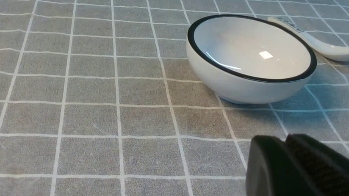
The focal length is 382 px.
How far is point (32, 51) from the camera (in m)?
0.388
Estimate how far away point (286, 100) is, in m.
0.368
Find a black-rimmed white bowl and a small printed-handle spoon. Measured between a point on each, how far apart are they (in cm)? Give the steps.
Black-rimmed white bowl: at (251, 58), depth ≈ 37.4 cm
Small printed-handle spoon: at (325, 46), depth ≈ 43.8 cm
Difference in the image plane ≈ 10.5 cm
Depth difference = 43.8 - 37.4 = 6.4 cm
Distance = √(difference in the image plane² + depth difference²) = √(10.5² + 6.4²) = 12.3 cm
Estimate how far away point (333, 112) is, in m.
0.357
